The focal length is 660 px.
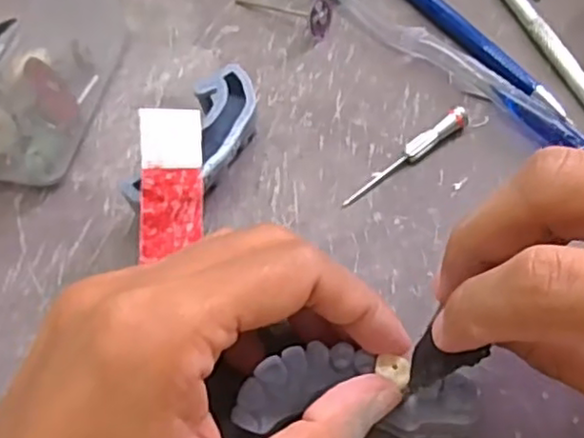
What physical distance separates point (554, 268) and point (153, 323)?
8.7 centimetres

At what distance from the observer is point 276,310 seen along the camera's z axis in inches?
6.64

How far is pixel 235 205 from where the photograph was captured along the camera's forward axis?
0.833 ft

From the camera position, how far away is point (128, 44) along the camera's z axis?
0.30 m

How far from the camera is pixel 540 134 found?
24.2cm

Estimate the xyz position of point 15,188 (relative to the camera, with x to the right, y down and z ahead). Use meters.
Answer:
(-0.100, -0.011, 0.270)

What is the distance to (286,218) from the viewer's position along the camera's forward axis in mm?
248

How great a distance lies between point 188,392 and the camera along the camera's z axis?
0.16 metres

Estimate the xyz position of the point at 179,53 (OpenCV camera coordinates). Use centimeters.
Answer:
(-4.5, -7.0, 29.5)

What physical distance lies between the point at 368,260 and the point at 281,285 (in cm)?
7.3

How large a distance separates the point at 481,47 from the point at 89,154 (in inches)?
6.45

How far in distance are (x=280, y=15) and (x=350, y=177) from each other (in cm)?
9.2

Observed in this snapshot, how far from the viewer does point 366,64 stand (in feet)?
0.92

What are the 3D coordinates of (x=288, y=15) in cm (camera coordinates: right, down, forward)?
(0.0, -9.0, 30.1)

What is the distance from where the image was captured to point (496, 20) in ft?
0.94

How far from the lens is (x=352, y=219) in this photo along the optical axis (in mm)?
244

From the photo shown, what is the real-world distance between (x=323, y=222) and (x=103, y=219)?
0.261 ft
